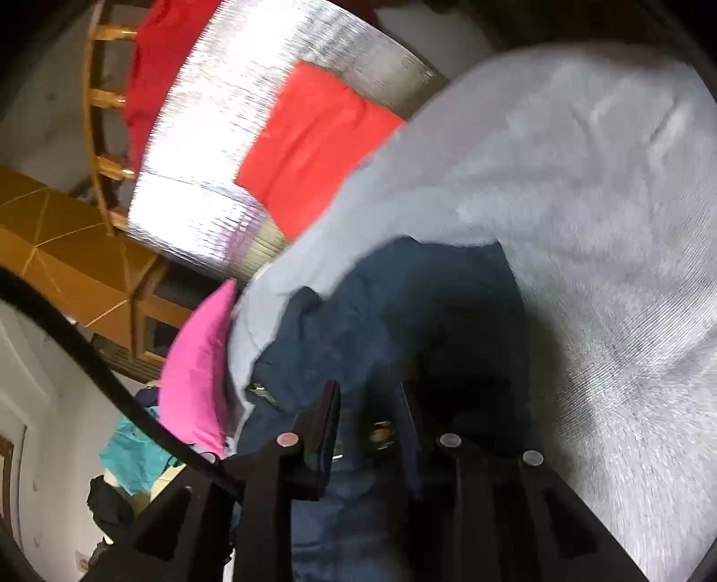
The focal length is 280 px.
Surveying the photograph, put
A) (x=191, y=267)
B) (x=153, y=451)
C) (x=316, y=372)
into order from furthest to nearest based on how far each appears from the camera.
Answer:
(x=191, y=267)
(x=153, y=451)
(x=316, y=372)

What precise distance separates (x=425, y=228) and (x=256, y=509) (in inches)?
9.19

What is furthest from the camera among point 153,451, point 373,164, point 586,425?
point 153,451

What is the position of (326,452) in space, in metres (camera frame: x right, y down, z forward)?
(-0.011, 0.042, 0.077)

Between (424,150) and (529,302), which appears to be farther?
(424,150)

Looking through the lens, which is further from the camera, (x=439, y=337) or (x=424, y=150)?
(x=424, y=150)

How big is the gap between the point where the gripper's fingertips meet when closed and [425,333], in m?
0.041

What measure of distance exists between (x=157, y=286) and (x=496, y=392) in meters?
1.055

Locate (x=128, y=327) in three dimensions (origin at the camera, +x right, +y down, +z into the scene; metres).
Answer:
(-0.880, 0.042, 0.758)

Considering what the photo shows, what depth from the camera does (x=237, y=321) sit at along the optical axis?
1.857 feet

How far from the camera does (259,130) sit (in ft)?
1.943

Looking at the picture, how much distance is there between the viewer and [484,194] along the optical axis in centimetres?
18.3

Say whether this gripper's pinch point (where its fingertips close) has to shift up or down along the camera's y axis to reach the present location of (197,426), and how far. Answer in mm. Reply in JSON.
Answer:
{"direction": "down", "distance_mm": 194}

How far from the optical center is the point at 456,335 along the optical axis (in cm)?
12.3

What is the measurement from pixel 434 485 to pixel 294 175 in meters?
0.650

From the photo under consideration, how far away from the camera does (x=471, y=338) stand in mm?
117

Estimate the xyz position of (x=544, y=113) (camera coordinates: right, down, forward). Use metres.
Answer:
(0.155, -0.173, 0.148)

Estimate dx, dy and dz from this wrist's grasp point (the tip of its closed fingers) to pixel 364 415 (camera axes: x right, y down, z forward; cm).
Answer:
(0.0, 1.9, 1.9)

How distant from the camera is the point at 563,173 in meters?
0.127

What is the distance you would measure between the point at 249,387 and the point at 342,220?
0.284 metres

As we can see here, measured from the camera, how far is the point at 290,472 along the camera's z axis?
0.229 feet

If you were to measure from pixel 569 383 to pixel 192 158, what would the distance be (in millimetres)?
928

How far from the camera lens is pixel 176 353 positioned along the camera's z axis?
1.835 ft

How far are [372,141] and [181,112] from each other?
0.573 meters

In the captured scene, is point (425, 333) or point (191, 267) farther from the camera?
point (191, 267)

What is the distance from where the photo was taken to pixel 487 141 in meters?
0.200

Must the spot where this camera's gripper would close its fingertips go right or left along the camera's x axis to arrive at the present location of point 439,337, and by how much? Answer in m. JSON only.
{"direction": "right", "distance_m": 0.036}
